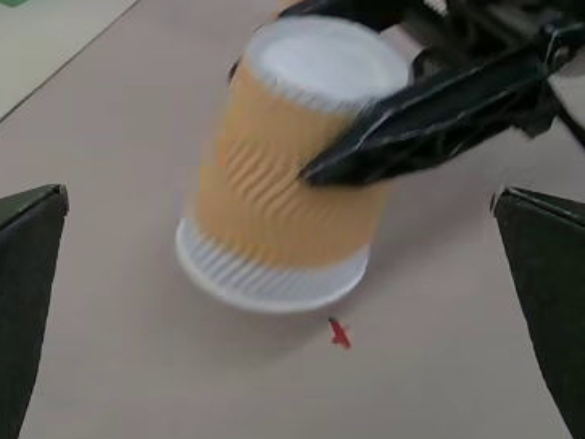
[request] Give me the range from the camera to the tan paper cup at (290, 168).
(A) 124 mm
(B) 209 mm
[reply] (B) 209 mm
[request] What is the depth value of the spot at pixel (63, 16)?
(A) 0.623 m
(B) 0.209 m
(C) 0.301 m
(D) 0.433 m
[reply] (D) 0.433 m
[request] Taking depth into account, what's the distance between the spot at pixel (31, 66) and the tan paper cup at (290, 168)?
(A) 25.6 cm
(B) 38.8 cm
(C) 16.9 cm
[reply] (A) 25.6 cm
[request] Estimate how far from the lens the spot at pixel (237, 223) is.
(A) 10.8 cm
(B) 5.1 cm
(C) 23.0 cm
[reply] (C) 23.0 cm
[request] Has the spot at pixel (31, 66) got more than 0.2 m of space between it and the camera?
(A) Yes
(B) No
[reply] (A) Yes
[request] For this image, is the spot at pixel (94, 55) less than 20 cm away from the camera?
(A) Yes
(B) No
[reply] (B) No
